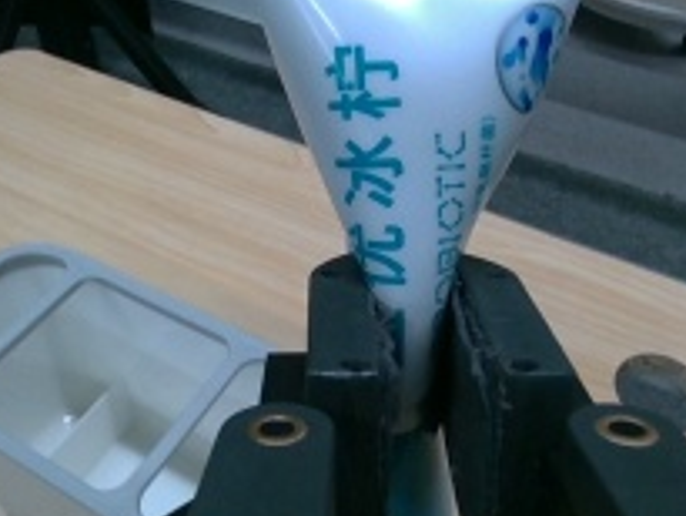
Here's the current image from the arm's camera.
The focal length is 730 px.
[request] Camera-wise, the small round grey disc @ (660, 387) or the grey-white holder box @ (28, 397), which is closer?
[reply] the grey-white holder box
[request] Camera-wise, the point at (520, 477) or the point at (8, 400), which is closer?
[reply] the point at (520, 477)
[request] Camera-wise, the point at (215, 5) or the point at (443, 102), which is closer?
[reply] the point at (443, 102)
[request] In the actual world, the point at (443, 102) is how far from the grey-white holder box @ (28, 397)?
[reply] approx. 24.6 centimetres
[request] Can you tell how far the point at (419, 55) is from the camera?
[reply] approx. 7.8 centimetres
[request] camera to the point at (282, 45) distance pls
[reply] approx. 8.2 centimetres
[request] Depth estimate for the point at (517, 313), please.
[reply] approx. 8.8 centimetres
